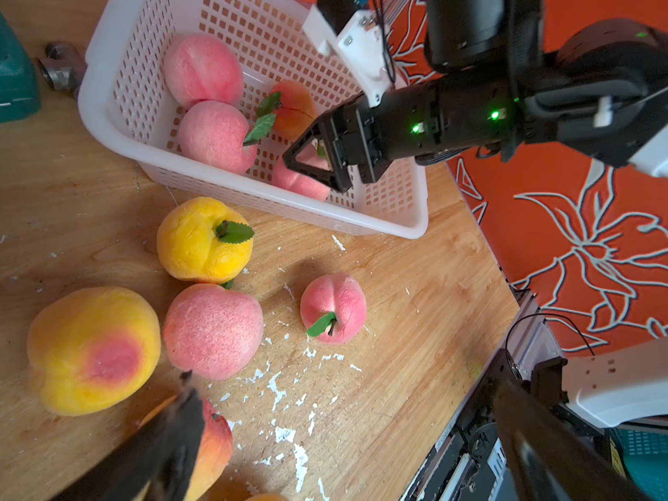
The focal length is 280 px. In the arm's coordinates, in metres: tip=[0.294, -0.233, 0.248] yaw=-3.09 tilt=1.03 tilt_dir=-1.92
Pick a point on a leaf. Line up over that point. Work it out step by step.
Leaf: pixel (231, 232)
Where the gripper would land: (214, 390)
Gap right in the image ≈ -0.020 m, ignoring height (the point only appears right of the landing spot because of the viewpoint)
Gap up in the image ≈ 0.119 m
Image right, in the arm's axes = (cos(yaw), sin(yaw)) = (cos(-3.09), sin(-3.09)) = (-0.999, -0.052)
Image up, in the arm's axes = (-sin(yaw), cos(yaw)) = (0.052, -0.999)
Move = gap right · image right + gap up · image up = -0.020 · (-0.999, -0.052) + 0.119 · (0.052, -0.999) = (0.026, -0.118) m
New position = tip + move = (0.294, -0.233) + (0.026, -0.118) = (0.320, -0.351) m
Length of the move = √(0.026² + (-0.118)²) = 0.121 m
Lined up before the move (within 0.02 m)? 0.121 ≥ 0.02, so no
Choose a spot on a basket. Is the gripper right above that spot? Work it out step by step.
Basket: pixel (131, 113)
Where the gripper would land: (214, 390)
Gap right in the image ≈ -0.117 m
Gap up in the image ≈ 0.209 m
Image right, in the arm's axes = (cos(yaw), sin(yaw)) = (cos(-3.09), sin(-3.09)) = (-0.999, -0.052)
Image up, in the arm's axes = (-sin(yaw), cos(yaw)) = (0.052, -0.999)
Move = gap right · image right + gap up · image up = -0.117 · (-0.999, -0.052) + 0.209 · (0.052, -0.999) = (0.128, -0.203) m
New position = tip + move = (0.294, -0.233) + (0.128, -0.203) = (0.422, -0.436) m
Length of the move = √(0.128² + (-0.203)²) = 0.240 m
Lined up (within 0.02 m)? 0.240 ≥ 0.02, so no
